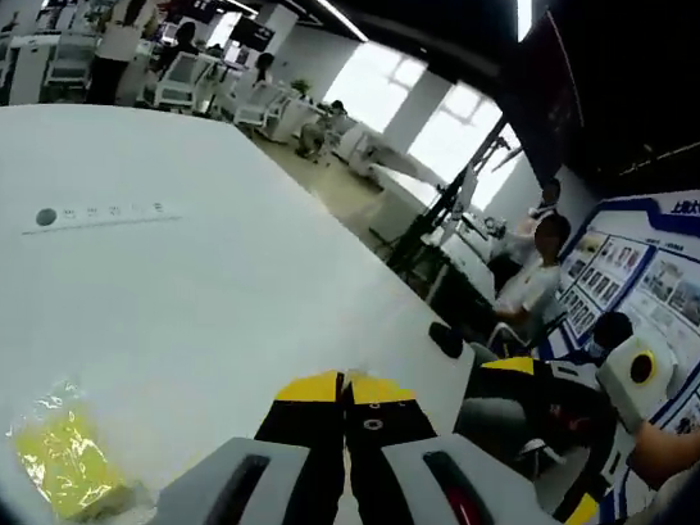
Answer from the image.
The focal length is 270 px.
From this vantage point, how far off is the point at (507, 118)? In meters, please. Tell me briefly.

The point at (507, 118) lies at roughly 0.54 meters from the camera.

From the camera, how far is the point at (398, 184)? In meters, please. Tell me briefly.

The distance from the camera to the point at (398, 184) is 2.03 meters.

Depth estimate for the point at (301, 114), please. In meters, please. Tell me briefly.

The camera sees the point at (301, 114) at a depth of 3.82 meters.

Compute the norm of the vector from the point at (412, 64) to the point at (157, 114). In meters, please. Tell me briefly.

The distance from the point at (412, 64) to the point at (157, 114) is 5.15 meters.

